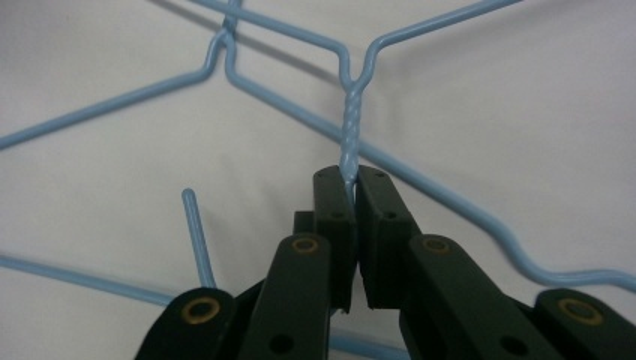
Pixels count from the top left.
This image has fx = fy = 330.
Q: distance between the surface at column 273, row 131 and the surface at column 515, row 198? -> ~0.097 metres
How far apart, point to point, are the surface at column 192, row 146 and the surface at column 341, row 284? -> ~0.102 metres
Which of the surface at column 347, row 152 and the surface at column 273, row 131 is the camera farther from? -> the surface at column 273, row 131
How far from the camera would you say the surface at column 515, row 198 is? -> ~0.118 metres
